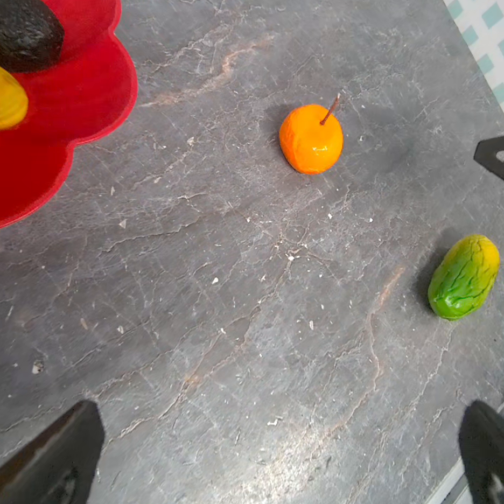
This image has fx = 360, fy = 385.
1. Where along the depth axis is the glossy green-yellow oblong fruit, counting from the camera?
35.9 cm.
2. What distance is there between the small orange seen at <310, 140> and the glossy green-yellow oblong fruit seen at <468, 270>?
19.9 cm.
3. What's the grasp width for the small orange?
5.7 cm.
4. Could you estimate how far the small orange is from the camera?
32.1 cm.
